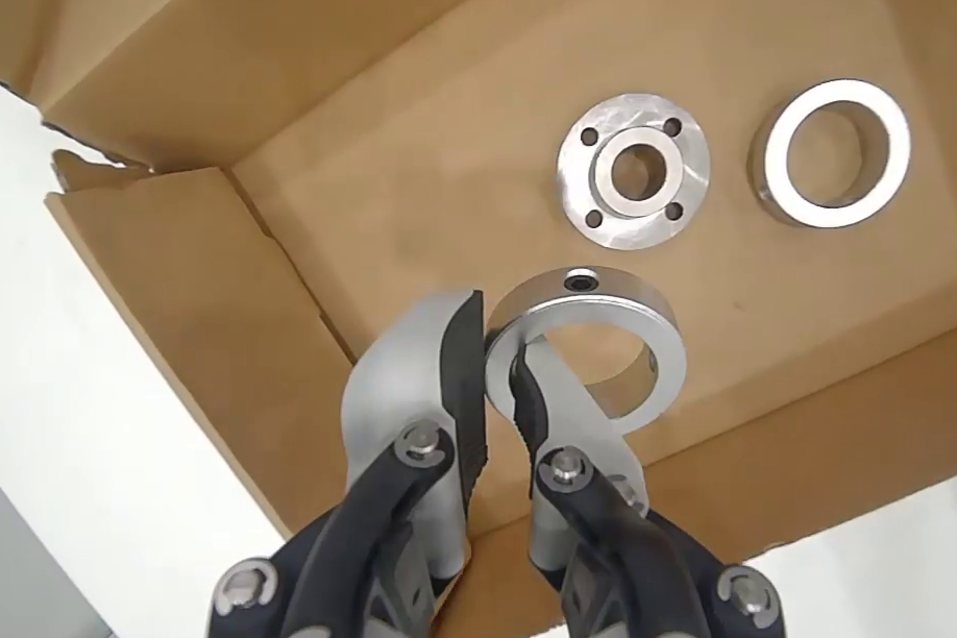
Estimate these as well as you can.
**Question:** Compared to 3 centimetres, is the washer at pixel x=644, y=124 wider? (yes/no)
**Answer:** Yes.

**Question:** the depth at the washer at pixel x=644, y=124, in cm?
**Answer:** Approximately 17.8 centimetres.

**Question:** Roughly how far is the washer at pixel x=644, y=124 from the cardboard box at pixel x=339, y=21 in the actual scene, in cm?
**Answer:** Approximately 11.2 centimetres.

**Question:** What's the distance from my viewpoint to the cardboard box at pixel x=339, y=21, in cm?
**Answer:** Approximately 16.5 centimetres.

